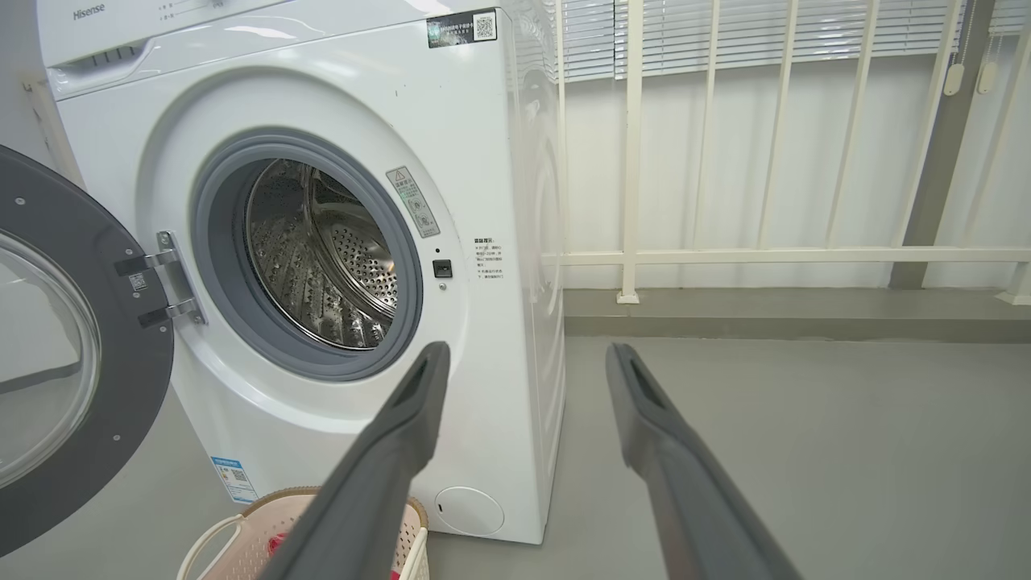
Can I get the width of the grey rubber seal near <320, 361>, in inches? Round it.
Best guess: 13 in.

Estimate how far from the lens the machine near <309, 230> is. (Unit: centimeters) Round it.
Roughly 78 cm from the viewpoint.

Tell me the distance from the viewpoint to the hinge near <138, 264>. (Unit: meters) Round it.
It's about 0.49 m away.

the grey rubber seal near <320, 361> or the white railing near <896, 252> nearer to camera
The nearer one is the grey rubber seal.

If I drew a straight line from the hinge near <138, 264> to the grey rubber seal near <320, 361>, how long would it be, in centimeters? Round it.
They're about 26 cm apart.

